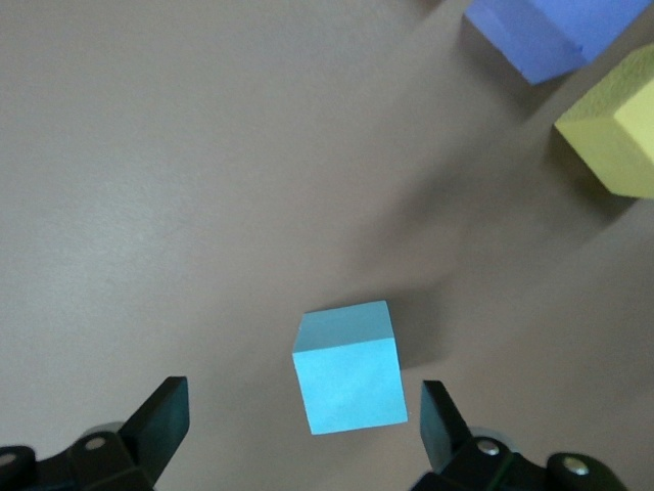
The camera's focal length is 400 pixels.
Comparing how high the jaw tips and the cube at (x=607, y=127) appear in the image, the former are lower.
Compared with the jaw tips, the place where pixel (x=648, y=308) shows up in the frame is higher.
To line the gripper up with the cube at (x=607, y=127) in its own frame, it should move 6.1 inches to the right and 4.8 inches up.
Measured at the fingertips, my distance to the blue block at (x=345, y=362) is 2.9 inches.
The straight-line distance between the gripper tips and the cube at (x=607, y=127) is 8.1 inches.
